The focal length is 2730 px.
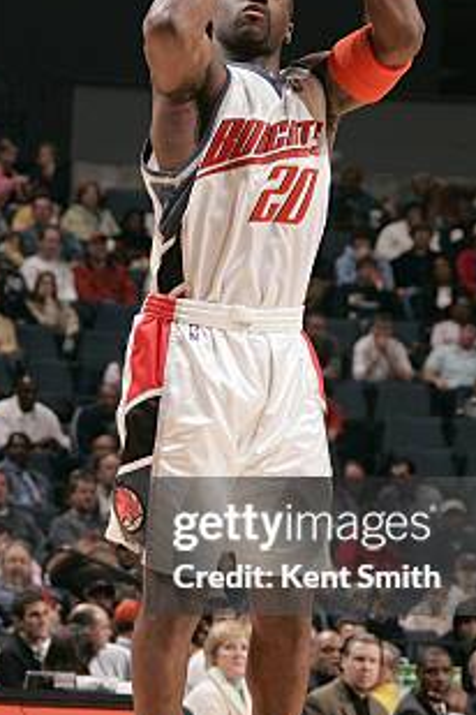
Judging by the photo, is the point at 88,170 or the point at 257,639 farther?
the point at 88,170

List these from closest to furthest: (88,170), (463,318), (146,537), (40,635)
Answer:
(146,537)
(40,635)
(463,318)
(88,170)

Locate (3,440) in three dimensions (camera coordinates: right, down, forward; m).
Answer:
(-1.62, 0.57, 18.82)

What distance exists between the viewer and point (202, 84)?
674cm

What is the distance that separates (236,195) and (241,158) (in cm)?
9

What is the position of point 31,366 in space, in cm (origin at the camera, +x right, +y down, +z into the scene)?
(-153, 7, 2020)

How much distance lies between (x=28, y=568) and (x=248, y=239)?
8.97 m

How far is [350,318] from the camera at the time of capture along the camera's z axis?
22430 mm

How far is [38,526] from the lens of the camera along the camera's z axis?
17.4 meters

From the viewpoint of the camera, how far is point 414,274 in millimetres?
23482

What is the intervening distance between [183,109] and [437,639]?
979 cm

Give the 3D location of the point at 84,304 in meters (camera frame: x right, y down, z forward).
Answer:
(-1.21, -0.42, 21.49)

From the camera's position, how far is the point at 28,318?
2105cm

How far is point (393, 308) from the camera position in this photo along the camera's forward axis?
22.9 metres

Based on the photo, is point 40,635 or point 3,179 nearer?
point 40,635

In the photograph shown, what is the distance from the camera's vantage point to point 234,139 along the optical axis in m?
6.75

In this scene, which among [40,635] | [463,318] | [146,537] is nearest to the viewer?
[146,537]

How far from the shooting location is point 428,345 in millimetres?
22212

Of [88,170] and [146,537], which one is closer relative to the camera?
[146,537]

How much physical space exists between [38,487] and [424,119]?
1080 cm

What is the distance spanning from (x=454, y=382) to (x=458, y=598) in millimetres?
5312

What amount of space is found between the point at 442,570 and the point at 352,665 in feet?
7.92

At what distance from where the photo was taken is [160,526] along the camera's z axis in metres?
6.72
